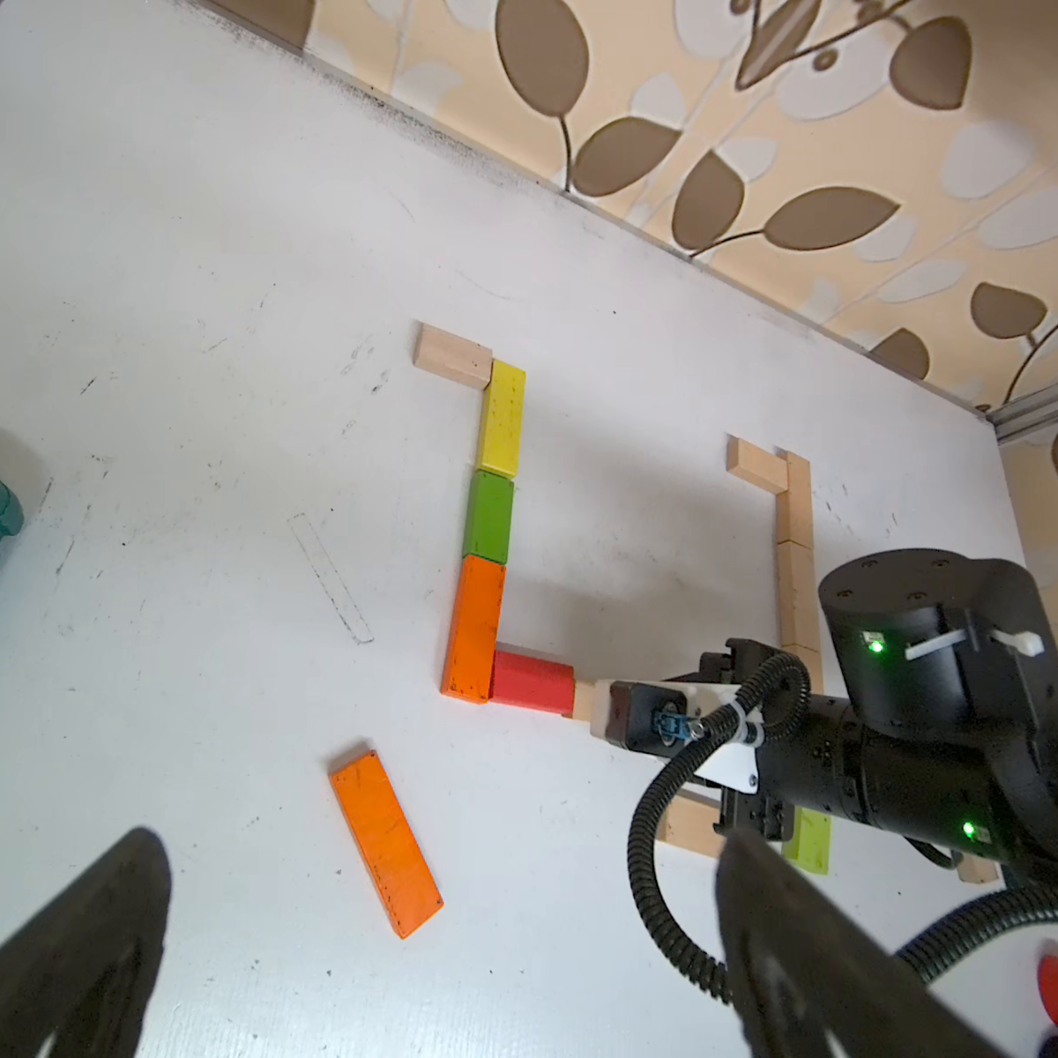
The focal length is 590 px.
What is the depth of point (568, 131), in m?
0.55
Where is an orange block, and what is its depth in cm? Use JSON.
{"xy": [476, 628], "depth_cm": 38.6}
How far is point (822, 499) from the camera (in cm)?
57.5
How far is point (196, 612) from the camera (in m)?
0.34
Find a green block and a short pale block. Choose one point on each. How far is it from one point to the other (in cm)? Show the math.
Green block: at (487, 517), depth ≈ 41.7 cm
Short pale block: at (452, 356), depth ≈ 45.4 cm
Difference in the image plane ≈ 11.9 cm
Depth difference = 45.4 - 41.7 = 3.7 cm
Total distance = sqrt(difference in the image plane^2 + depth difference^2) = sqrt(11.9^2 + 3.7^2) = 12.5 cm
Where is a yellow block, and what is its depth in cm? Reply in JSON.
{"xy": [503, 415], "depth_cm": 44.9}
